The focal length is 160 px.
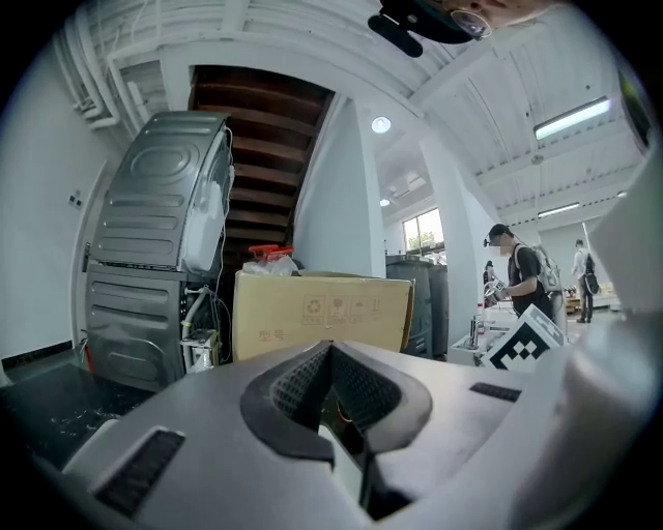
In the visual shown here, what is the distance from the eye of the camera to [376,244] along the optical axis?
0.784 metres

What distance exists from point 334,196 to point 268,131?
0.974m

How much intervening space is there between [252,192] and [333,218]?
45.11 inches

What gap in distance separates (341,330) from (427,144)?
196.9cm

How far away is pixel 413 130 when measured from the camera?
4.043 feet

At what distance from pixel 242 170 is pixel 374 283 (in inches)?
69.44

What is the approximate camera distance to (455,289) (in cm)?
107.3

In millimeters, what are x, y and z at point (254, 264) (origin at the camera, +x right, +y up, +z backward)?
(-286, 2, -548)

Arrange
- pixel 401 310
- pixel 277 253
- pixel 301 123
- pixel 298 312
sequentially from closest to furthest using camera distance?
1. pixel 298 312
2. pixel 401 310
3. pixel 277 253
4. pixel 301 123

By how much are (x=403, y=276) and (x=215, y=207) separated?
1205 millimetres

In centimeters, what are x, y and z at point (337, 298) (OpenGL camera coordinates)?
(1.4, -8.1, -36.9)

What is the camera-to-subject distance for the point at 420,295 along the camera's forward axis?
106.3 centimetres

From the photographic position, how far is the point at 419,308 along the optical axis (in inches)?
40.49

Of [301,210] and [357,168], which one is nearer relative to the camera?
[357,168]

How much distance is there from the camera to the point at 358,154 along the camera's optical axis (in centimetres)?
90.1

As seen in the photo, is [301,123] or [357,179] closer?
[357,179]

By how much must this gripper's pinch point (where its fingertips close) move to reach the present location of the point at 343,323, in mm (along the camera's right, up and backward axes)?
(22, -93, -266)

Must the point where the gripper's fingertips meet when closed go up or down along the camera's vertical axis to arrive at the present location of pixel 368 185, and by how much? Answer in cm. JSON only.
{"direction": "up", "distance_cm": 50.8}

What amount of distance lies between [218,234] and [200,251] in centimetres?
25.1

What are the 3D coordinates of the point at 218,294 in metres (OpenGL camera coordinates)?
(-0.703, -0.184, -0.841)

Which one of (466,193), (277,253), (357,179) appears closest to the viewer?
(277,253)

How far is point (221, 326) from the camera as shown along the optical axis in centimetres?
87.3

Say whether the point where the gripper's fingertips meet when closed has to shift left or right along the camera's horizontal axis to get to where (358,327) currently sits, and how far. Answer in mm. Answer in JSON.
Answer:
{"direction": "right", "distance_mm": 65}

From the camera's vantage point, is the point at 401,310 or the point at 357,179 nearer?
the point at 401,310

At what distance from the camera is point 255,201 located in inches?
64.74

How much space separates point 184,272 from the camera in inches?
18.70

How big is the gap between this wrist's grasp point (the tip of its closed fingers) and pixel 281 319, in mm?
249
